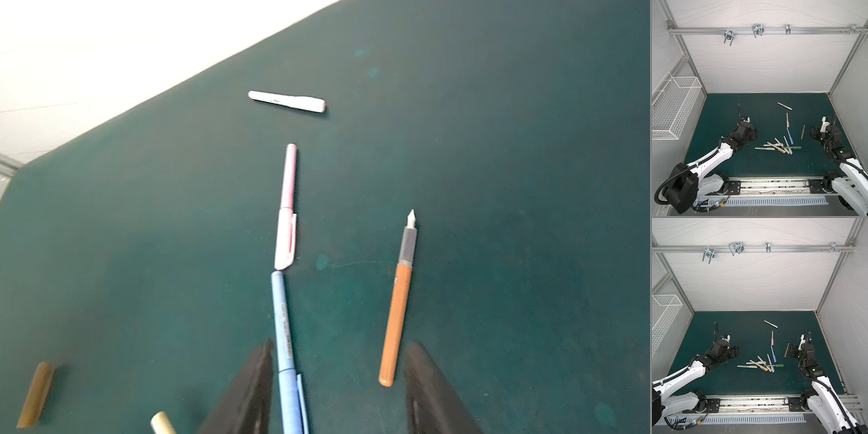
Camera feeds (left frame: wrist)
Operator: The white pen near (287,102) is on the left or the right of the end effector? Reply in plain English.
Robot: Measured against the claw, the white pen near (287,102) lies left.
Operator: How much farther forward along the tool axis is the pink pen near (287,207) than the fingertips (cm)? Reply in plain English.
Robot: Depth-wise, along the approach, the pink pen near (287,207) lies in front of the fingers by 22.3cm.
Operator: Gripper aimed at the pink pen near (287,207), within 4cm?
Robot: no
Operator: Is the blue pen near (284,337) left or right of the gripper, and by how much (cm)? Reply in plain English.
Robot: The lateral move that lines the hand up with the blue pen near (284,337) is 4.2cm to the left.
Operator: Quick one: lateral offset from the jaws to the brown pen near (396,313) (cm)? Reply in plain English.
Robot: Laterally, the brown pen near (396,313) lies away from the gripper tips by 4.7cm to the right.
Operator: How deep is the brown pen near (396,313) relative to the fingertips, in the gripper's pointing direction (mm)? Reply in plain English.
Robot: Looking down the gripper's axis, the fingertips are behind the brown pen near (396,313) by 115mm.
